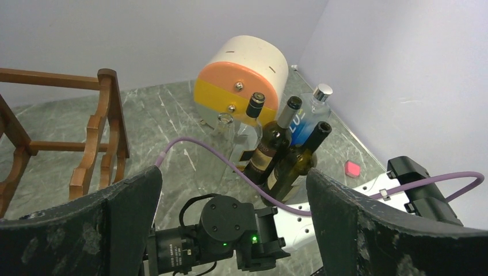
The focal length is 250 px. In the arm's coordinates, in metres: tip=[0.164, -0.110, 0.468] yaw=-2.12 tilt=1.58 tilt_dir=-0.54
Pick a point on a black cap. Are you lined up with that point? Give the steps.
Black cap: pixel (256, 102)
Going straight down, the gripper lands at: (189, 264)
Gap right in the image ≈ 0.080 m
Gap up in the image ≈ 0.282 m
Image right, in the arm's axes = (cos(yaw), sin(yaw)) = (cos(-2.12), sin(-2.12)) = (-0.522, -0.853)
Image up, in the arm's axes = (-sin(yaw), cos(yaw)) = (0.853, -0.522)
Move = gap right × image right + gap up × image up = 0.080 × (-0.522, -0.853) + 0.282 × (0.853, -0.522) = (0.199, -0.215) m
Goal = tip + move = (0.164, -0.110) + (0.199, -0.215) = (0.363, -0.325) m
Distance to move = √(0.199² + (-0.215)²) = 0.293 m
Lined up (within 0.02 m)? 0.293 ≥ 0.02, so no
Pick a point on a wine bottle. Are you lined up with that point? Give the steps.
Wine bottle: pixel (283, 183)
Going straight down, the gripper lands at: (189, 264)
Gap right in the image ≈ 0.190 m
Gap up in the image ≈ 0.202 m
Image right, in the arm's axes = (cos(yaw), sin(yaw)) = (cos(-2.12), sin(-2.12)) = (-0.522, -0.853)
Image up, in the arm's axes = (-sin(yaw), cos(yaw)) = (0.853, -0.522)
Move = gap right × image right + gap up × image up = 0.190 × (-0.522, -0.853) + 0.202 × (0.853, -0.522) = (0.073, -0.268) m
Goal = tip + move = (0.164, -0.110) + (0.073, -0.268) = (0.237, -0.378) m
Distance to move = √(0.073² + (-0.268)²) = 0.278 m
Lined up (within 0.02 m)? 0.278 ≥ 0.02, so no
